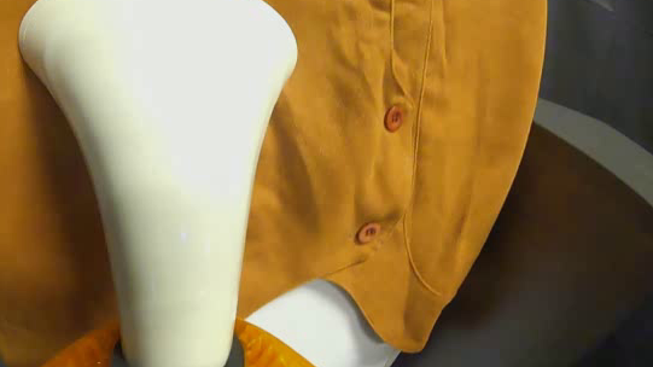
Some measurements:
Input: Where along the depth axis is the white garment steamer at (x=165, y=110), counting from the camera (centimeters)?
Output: 9.7 centimeters.
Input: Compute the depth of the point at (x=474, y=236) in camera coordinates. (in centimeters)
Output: 27.9 centimeters.
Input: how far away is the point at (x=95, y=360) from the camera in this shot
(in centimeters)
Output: 9.6 centimeters.
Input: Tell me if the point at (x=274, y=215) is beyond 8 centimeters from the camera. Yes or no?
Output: Yes.
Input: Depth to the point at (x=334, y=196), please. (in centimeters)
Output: 21.3 centimeters.
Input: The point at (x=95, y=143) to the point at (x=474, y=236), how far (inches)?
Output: 10.3 inches.
